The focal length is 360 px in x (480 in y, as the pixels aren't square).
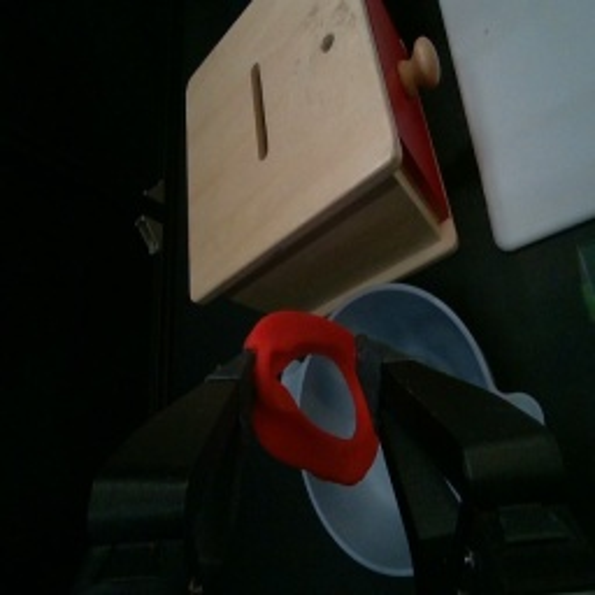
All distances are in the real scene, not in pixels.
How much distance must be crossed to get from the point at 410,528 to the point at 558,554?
0.043 metres

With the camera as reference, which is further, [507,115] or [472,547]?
[507,115]

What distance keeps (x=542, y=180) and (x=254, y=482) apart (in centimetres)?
28.4

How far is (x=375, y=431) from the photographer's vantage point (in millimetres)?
129

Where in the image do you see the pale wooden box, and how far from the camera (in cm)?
(291, 142), 21.3 cm

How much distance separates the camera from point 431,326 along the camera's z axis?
225 millimetres

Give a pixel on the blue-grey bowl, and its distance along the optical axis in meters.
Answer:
(407,328), 0.241 meters

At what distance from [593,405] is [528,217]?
0.088m

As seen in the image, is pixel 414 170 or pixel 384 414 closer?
pixel 384 414

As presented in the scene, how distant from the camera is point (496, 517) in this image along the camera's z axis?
0.070 metres

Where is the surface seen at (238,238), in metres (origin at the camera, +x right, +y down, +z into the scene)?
(-0.037, -0.028, 0.230)

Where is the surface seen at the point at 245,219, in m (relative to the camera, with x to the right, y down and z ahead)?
(-0.033, -0.037, 0.228)

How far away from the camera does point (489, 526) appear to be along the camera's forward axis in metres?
0.069

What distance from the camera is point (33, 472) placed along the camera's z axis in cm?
33.0

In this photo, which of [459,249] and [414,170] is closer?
[414,170]

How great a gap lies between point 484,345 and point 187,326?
32.0cm

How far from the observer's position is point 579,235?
209 millimetres

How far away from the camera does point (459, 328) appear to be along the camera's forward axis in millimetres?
191

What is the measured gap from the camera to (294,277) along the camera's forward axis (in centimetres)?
25.7
